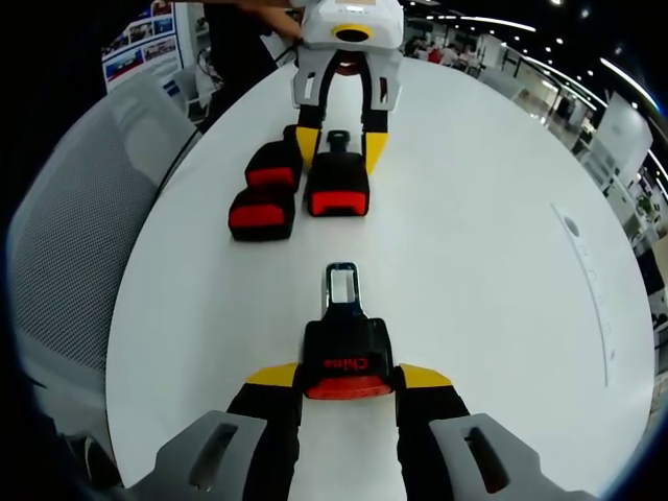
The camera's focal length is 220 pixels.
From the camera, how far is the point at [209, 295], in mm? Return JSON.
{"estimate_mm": 151}
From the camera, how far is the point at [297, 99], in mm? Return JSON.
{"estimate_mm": 164}
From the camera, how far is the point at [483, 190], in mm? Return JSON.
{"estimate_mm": 224}
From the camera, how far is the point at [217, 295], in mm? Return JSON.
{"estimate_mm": 152}
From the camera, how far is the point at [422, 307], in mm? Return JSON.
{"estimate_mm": 151}
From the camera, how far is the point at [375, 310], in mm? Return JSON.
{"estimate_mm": 150}
